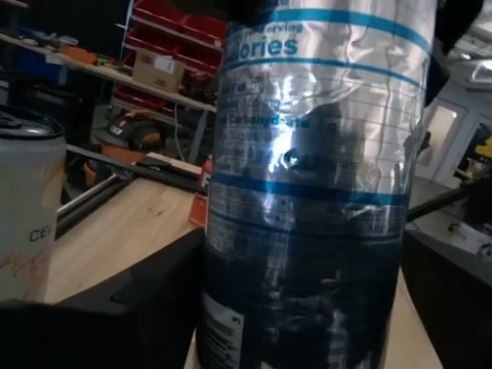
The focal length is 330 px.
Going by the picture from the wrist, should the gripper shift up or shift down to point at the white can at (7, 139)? Up, toward the white can at (7, 139).
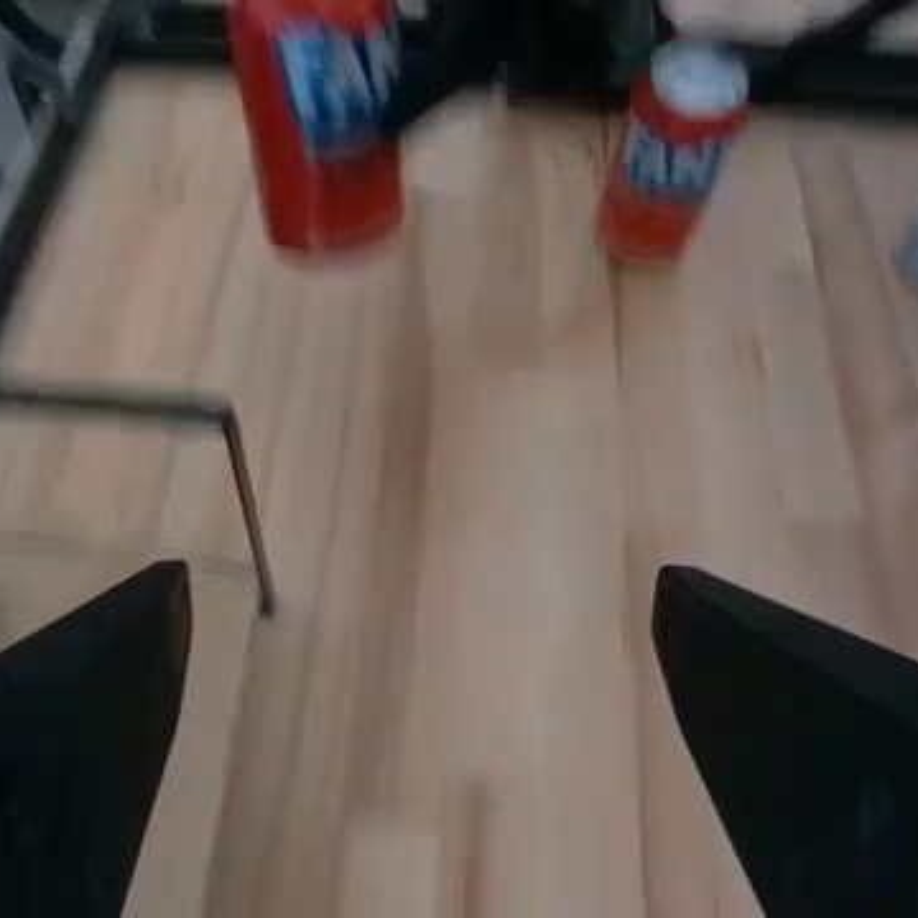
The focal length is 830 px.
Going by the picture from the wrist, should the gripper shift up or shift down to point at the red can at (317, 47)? Up, toward the red can at (317, 47).
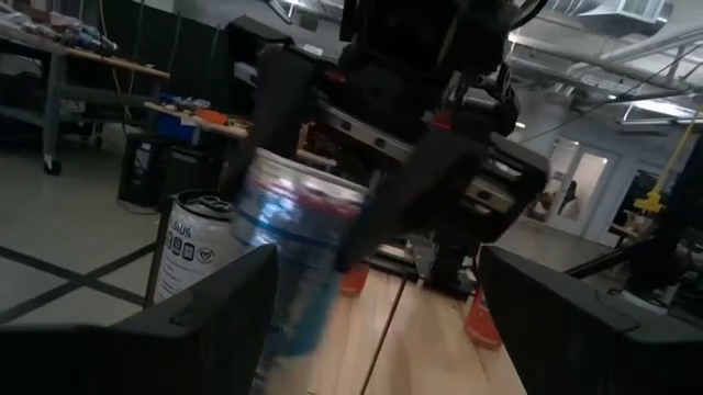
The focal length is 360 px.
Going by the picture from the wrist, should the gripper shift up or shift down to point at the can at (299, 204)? Up, toward the can at (299, 204).
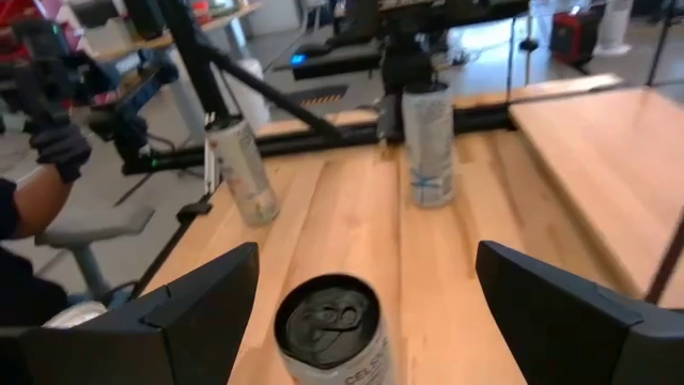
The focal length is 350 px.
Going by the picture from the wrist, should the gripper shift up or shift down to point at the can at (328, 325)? Down, toward the can at (328, 325).
